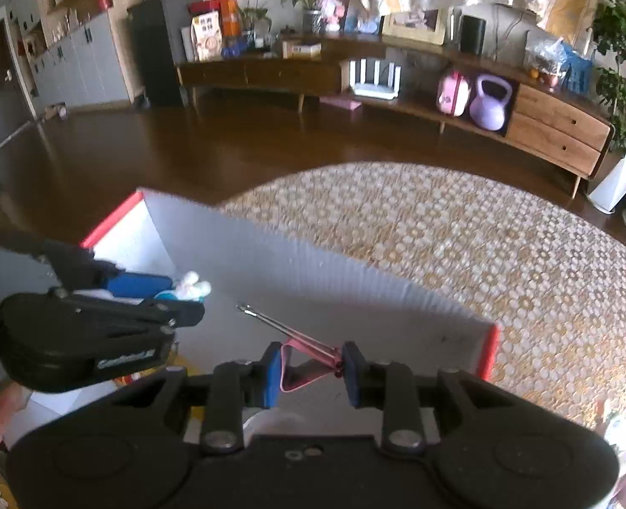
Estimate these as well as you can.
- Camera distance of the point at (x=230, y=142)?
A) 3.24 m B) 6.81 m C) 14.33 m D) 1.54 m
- D
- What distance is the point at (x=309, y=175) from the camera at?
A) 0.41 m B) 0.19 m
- A
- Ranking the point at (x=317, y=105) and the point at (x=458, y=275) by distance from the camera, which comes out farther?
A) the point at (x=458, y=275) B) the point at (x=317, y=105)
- B
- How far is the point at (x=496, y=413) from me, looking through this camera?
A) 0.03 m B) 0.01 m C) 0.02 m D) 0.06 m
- D
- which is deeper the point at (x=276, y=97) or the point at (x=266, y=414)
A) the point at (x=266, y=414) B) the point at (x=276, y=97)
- B
